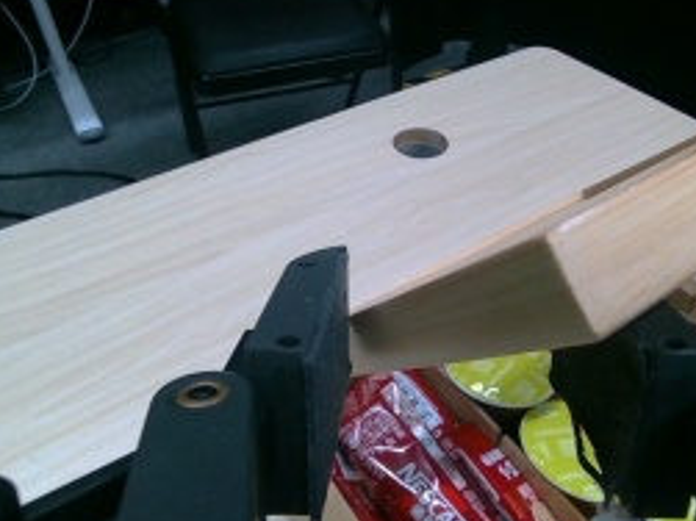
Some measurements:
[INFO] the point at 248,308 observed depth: 0.40 metres
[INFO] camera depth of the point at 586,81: 0.62 metres
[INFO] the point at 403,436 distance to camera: 0.24 metres
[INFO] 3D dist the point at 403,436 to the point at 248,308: 0.19 metres
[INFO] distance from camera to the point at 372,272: 0.42 metres
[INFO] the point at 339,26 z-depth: 1.22 metres
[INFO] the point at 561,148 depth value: 0.53 metres
